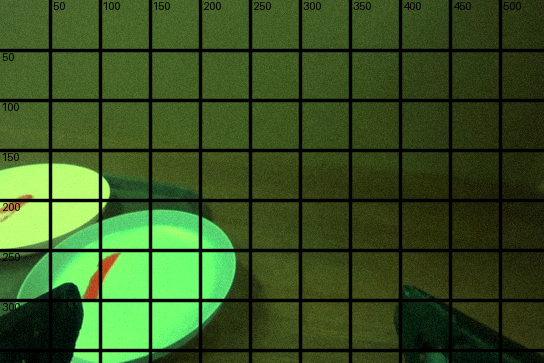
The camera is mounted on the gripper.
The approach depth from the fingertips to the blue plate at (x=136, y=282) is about 16 centimeters.
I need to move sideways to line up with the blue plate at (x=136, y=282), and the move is 10 centimeters left.
